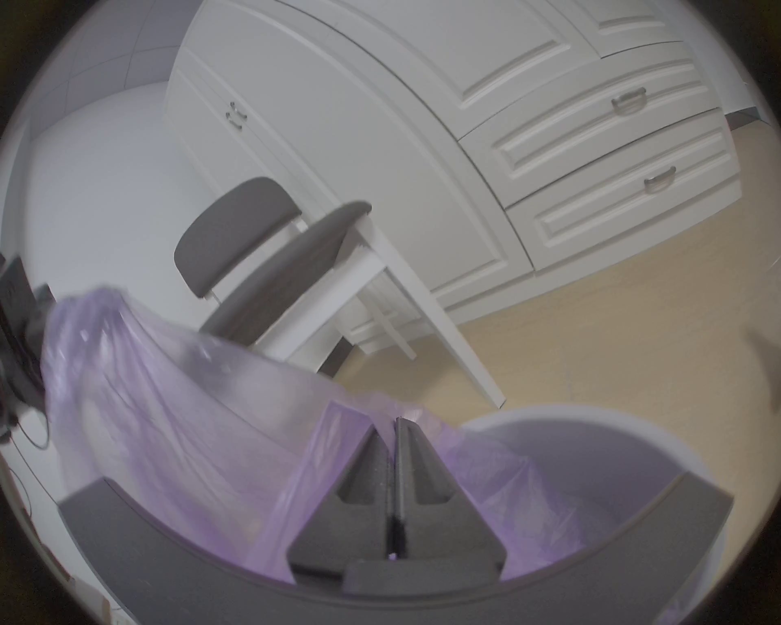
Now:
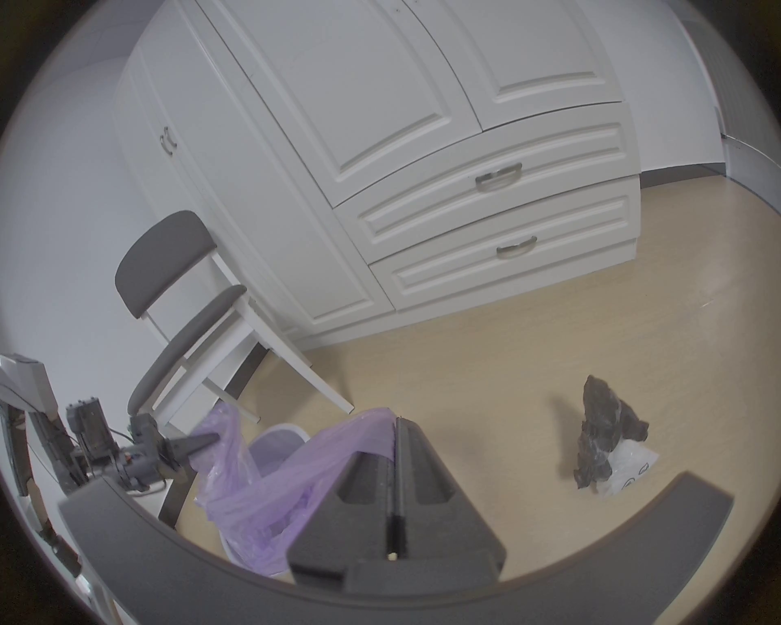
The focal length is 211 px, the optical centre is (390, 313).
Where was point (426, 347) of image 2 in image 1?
[585, 310]
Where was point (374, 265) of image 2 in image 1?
[513, 209]
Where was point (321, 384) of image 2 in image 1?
[473, 360]
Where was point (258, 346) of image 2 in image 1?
[340, 345]
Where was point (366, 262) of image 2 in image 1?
[502, 206]
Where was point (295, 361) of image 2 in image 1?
[445, 323]
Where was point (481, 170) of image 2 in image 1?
[610, 95]
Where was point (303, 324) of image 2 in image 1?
[406, 307]
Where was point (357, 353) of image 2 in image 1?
[483, 335]
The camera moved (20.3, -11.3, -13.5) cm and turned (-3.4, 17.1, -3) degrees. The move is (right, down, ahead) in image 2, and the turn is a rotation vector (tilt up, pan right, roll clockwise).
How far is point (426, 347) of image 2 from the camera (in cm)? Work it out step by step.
In image 1: (585, 310)
Lens distortion: too large to triangulate
Depth ≈ 61.9 cm
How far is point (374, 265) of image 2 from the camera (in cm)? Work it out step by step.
In image 1: (513, 209)
Lens distortion: too large to triangulate
Depth ≈ 59.9 cm
